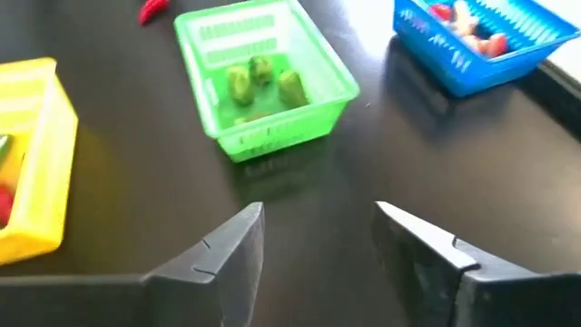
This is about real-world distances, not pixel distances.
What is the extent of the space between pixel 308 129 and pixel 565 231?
8.46 inches

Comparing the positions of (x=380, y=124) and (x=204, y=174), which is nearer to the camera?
(x=204, y=174)

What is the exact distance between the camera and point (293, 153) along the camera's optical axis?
26.1 centimetres

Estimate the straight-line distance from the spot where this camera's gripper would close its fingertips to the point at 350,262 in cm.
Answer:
11.8

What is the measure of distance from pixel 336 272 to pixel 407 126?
0.509 ft

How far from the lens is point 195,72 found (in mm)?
235

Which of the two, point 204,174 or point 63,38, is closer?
point 204,174

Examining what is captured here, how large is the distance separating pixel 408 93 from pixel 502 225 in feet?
0.495

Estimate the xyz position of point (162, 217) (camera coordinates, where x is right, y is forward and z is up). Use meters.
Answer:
(-0.104, 0.228, -0.041)

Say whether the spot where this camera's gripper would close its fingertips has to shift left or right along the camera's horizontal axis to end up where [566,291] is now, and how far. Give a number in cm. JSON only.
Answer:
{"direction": "right", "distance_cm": 2.6}

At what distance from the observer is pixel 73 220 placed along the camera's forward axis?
0.225 metres

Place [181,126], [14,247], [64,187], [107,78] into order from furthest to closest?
[107,78]
[181,126]
[64,187]
[14,247]

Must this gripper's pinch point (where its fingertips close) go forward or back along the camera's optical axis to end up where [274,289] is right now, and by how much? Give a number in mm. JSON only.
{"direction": "forward", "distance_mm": 93}

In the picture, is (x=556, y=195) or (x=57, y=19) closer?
(x=556, y=195)

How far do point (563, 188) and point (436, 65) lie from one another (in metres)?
0.158

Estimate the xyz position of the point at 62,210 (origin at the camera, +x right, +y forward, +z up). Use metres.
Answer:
(-0.172, 0.215, -0.034)

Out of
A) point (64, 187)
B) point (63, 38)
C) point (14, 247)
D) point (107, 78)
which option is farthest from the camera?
point (63, 38)

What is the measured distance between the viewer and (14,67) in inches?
9.09

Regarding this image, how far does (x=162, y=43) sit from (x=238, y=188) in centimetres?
22.3

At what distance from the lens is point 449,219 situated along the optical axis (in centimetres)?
23.2

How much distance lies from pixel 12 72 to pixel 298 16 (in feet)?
0.792

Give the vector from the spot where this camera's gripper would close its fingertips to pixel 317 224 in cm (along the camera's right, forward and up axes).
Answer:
(0.6, 11.7, -2.8)

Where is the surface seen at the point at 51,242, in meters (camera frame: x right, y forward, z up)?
(-0.166, 0.199, -0.054)

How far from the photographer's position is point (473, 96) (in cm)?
30.3

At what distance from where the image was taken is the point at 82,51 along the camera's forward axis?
0.336 m

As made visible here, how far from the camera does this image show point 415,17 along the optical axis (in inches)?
12.01

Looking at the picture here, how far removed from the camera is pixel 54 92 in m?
0.235
